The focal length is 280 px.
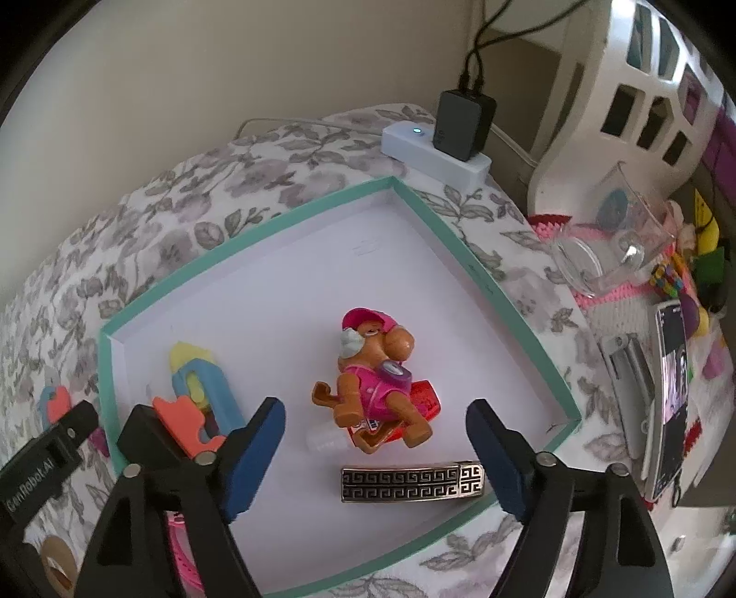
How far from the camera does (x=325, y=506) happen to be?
14.1 centimetres

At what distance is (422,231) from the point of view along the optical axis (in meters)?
0.216

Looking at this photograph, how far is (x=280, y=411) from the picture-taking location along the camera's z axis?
0.099 m

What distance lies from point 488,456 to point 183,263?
275mm

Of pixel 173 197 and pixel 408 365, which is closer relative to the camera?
pixel 408 365

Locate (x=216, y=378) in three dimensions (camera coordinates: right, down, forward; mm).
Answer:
(-98, 34, 157)

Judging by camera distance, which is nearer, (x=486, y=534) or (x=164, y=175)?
(x=486, y=534)

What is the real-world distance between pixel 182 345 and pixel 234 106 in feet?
1.171

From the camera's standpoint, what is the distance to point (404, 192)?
211 millimetres

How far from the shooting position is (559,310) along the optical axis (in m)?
0.195

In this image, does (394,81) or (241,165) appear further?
(394,81)

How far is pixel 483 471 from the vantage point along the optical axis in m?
0.135

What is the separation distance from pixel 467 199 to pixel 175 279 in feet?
0.879

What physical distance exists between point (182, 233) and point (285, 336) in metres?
0.173

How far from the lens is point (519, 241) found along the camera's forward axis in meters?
0.224

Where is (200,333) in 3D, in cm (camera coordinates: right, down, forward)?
(-13.0, 0.7, 18.6)

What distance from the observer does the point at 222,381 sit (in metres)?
0.159

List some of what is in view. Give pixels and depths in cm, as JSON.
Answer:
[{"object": "teal-rimmed white box", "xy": [486, 276], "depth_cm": 17.3}, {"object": "power strip", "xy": [432, 152], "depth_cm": 23.6}, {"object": "patterned metal clip", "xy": [411, 480], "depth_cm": 13.4}]
